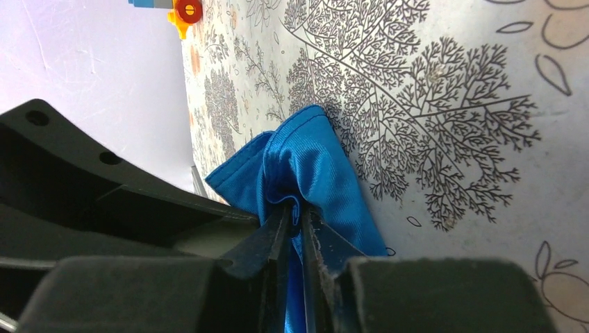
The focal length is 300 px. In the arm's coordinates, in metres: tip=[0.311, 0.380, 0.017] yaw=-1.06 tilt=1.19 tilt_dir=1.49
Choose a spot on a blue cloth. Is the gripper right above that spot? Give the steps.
Blue cloth: pixel (291, 166)
Where the gripper would land: (295, 206)
Offset right in the picture: about 0.013 m
Offset up in the picture: about 0.026 m
Picture right, in the arm's axes = (cos(yaw), sin(yaw)) = (cos(-1.06), sin(-1.06)) = (0.489, -0.872)
Picture up, in the arm's axes = (-sin(yaw), cos(yaw)) = (0.872, 0.489)
Move = offset right * picture right + offset up * picture up = 0.013 * (0.489, -0.872) + 0.026 * (0.872, 0.489) = (0.029, 0.001) m
New position = tip + move = (0.311, 0.380) + (0.029, 0.001) = (0.340, 0.381) m
Distance to move = sqrt(0.029^2 + 0.001^2) = 0.029 m
Lined up (within 0.02 m)? 0.029 >= 0.02, so no
